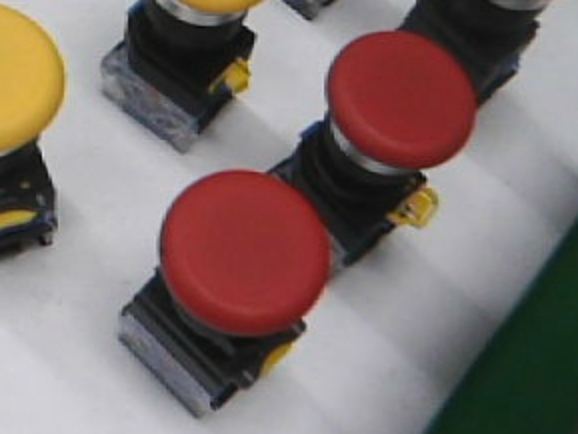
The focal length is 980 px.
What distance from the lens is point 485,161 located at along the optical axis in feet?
1.091

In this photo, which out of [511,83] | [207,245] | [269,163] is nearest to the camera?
[207,245]

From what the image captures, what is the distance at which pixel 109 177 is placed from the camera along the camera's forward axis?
296mm

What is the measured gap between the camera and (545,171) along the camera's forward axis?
1.106 feet

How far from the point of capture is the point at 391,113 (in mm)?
238

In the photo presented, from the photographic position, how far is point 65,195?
0.290 metres

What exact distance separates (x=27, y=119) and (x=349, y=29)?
0.156 meters

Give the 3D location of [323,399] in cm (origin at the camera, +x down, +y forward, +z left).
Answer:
(5.3, 28.3, -1.0)

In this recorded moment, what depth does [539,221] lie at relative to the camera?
32.8cm

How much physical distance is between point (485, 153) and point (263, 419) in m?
0.122

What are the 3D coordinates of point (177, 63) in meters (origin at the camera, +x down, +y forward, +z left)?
(-0.043, 0.276, 0.032)

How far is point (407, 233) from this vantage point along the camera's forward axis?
31.3cm

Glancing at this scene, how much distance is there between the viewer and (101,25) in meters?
0.318

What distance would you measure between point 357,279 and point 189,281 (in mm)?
103

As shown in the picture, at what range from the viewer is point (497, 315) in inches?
12.16

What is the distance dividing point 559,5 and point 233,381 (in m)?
0.209

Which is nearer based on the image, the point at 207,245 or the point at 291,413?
the point at 207,245

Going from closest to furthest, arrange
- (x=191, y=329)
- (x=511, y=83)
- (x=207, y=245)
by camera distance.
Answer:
1. (x=207, y=245)
2. (x=191, y=329)
3. (x=511, y=83)

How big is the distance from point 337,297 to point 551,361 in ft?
0.275

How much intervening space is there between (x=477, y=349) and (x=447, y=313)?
0.014 meters

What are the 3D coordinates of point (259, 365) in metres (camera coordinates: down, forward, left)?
(0.037, 0.242, 0.007)

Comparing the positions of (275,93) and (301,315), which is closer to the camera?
(301,315)

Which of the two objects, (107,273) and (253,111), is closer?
(107,273)
